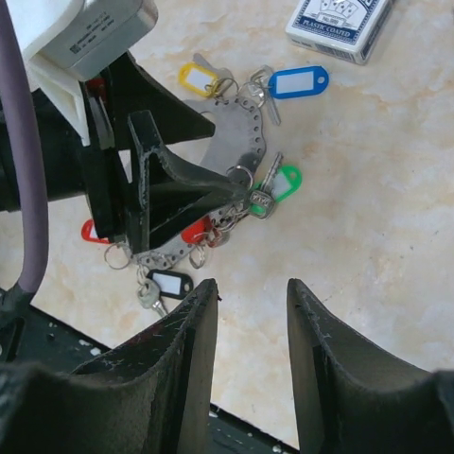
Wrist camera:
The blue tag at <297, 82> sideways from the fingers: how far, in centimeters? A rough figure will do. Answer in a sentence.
Compared with the fingertips, the blue tag at <297, 82> sits off to the side by 3 centimeters right.
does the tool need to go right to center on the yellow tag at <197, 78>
No.
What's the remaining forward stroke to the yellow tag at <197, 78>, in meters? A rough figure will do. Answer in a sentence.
The remaining forward travel before the fingers are even with the yellow tag at <197, 78> is 0.26 meters.
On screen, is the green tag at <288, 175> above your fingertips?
Yes.
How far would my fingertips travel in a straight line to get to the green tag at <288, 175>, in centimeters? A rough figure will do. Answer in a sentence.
Measured at the fingertips, my distance to the green tag at <288, 175> is 18 centimeters.
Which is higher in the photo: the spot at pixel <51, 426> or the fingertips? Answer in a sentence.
In the photo, the fingertips appear higher than the spot at pixel <51, 426>.
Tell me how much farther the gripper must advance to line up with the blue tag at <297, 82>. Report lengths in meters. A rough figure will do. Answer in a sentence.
Counting only the direction the gripper points, the blue tag at <297, 82> is ahead of the jaw tips by 0.21 meters.
